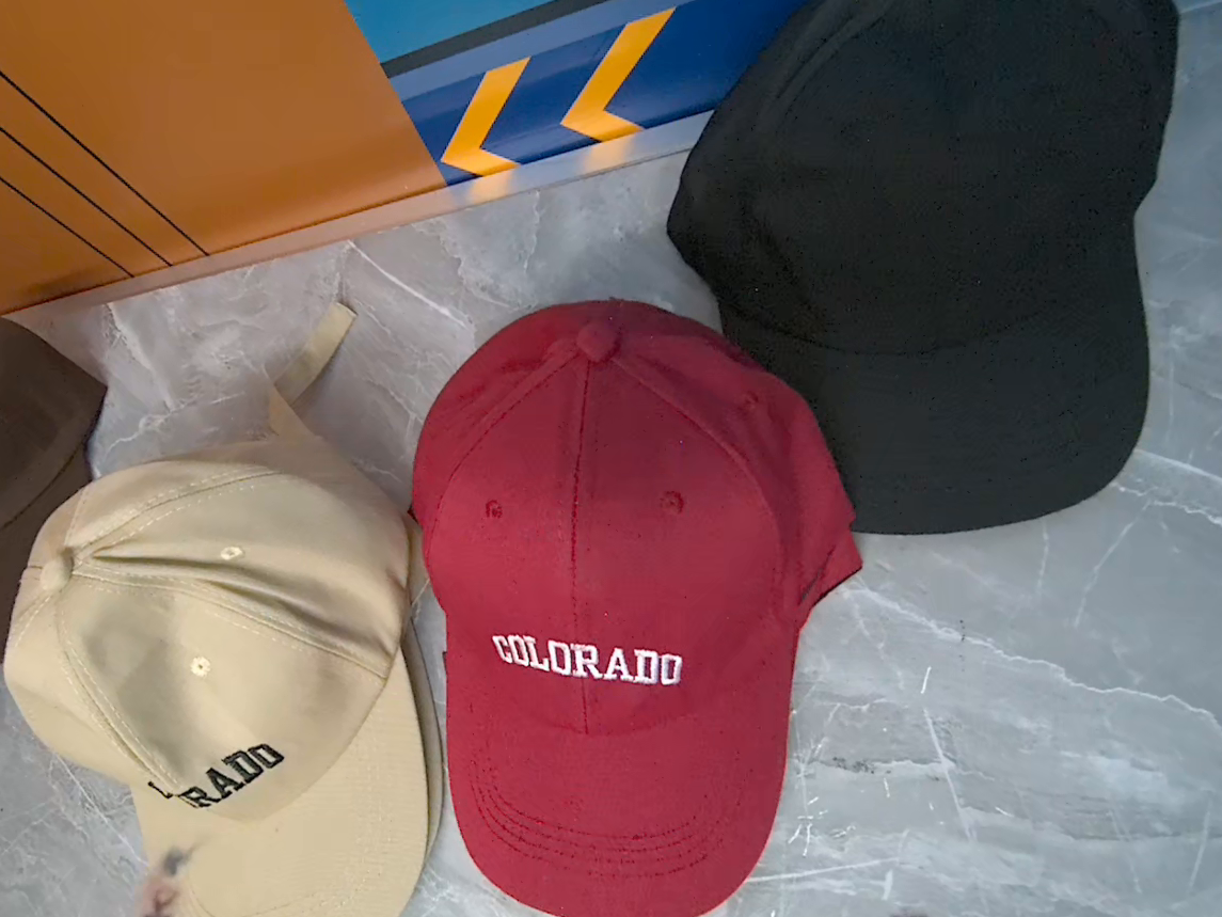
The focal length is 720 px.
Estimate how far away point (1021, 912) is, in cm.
29.1
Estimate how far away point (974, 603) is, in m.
0.323
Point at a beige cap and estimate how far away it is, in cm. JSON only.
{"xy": [207, 654], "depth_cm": 32.5}
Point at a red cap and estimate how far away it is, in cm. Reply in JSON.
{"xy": [634, 511], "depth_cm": 26.2}
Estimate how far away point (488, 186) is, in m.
0.478
